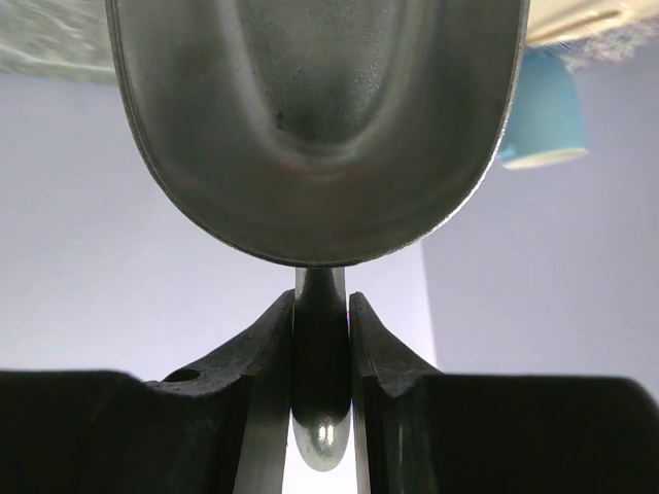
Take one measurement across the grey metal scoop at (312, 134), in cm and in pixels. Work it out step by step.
Actual size ≈ 7.9 cm
Edge pixels: (134, 134), (499, 134)
Apparent size = 499 − 134 = 365 px
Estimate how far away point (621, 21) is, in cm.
32.9
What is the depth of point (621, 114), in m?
0.446
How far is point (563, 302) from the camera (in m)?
0.500
